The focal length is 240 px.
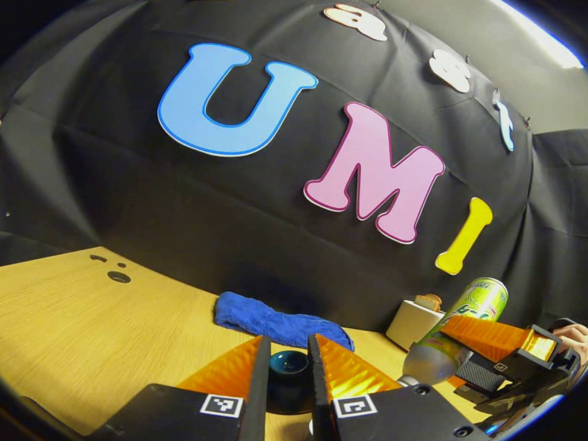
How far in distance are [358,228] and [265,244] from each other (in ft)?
0.77

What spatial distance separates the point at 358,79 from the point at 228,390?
0.73 meters

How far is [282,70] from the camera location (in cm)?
48.4

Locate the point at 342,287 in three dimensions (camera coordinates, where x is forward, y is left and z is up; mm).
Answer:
(608, -133, -205)

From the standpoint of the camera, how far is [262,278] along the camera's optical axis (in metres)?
0.57

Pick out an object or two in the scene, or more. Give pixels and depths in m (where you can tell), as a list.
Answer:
- white box [412,321]: 0.594 m
- light wooden table [62,321]
- blue cloth [279,321]: 0.500 m
- dark teacup lid [289,380]: 0.096 m

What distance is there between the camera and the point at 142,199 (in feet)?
1.58

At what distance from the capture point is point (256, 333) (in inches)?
16.46

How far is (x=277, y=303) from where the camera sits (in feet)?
1.93

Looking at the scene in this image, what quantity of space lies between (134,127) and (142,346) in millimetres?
528

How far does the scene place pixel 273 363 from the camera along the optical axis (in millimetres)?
106

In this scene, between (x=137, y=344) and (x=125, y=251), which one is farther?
(x=125, y=251)

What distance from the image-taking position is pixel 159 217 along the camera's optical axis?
1.638 ft

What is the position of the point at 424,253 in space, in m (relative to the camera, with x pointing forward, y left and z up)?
(0.628, -0.395, -0.108)

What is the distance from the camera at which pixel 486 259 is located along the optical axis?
664mm

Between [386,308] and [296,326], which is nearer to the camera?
[296,326]

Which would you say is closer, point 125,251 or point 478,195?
point 125,251

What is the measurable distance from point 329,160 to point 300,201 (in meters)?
0.13
